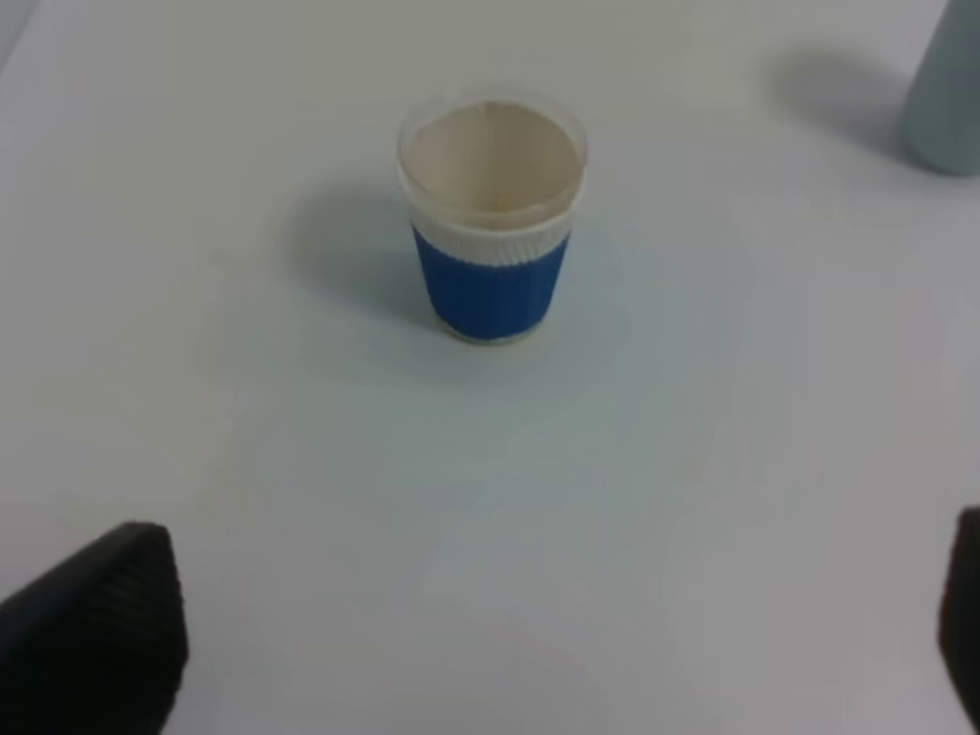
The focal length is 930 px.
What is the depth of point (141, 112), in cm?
52.1
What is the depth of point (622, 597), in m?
0.351
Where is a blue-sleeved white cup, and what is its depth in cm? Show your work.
Position in the image: (492, 156)
Endpoints: (492, 86), (492, 342)
Size in pixels = 342 − 86 = 256 px
True size ≈ 10.9 cm
Distance from the camera = focal length × true size / size in pixels = 930 × 10.9 / 256 = 39.6 cm
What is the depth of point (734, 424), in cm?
39.8
